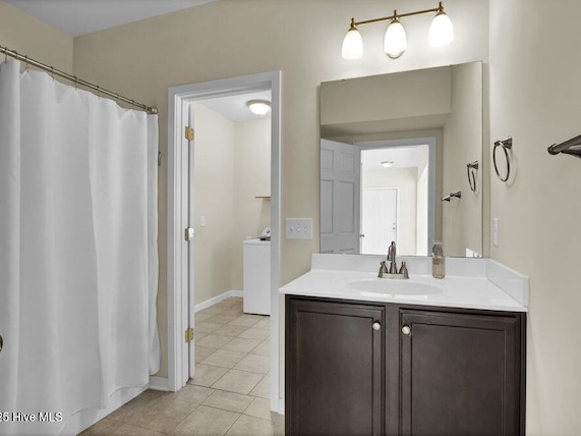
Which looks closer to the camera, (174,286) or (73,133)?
(73,133)

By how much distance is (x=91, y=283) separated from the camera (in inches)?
70.5

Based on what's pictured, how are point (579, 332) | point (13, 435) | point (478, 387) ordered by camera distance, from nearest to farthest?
point (579, 332) → point (478, 387) → point (13, 435)

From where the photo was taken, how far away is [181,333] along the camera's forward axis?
2.30 m

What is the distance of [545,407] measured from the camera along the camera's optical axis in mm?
1013

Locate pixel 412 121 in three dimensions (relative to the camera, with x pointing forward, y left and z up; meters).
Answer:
(1.81, -0.66, 0.52)

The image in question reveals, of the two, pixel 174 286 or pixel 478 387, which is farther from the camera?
pixel 174 286

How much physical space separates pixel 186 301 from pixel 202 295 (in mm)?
1959

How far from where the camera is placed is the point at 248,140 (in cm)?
487

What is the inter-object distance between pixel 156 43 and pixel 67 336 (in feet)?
6.21

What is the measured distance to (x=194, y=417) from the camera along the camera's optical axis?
1.96 meters

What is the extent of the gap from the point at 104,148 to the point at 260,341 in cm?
212

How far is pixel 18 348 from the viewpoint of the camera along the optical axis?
4.88ft

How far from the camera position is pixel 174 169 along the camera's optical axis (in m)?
2.26

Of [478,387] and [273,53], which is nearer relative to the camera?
[478,387]

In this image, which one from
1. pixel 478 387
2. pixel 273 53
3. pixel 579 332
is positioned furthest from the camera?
pixel 273 53

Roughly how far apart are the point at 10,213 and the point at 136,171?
752 mm

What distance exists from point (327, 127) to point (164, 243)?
132cm

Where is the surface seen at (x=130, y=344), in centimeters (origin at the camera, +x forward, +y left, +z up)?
(206, 96, -77)

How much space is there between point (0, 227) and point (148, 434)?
125 cm

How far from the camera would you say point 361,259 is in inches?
74.3

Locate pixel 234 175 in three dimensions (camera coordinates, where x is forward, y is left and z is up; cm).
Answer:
(497, 82, 62)

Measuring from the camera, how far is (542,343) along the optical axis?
41.0 inches
